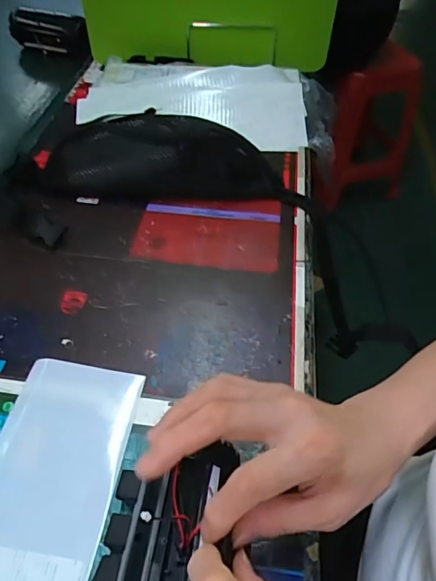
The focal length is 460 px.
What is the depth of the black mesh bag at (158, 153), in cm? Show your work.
Edge pixels: (40, 183), (297, 194)
Actual span: about 32.9 cm
Span in the image = sqrt((297 - 40)^2 + (194 - 183)^2) = 257 px
Depth = focal length * actual span / span in the image = 460 * 32.9 / 257 = 58.9 cm
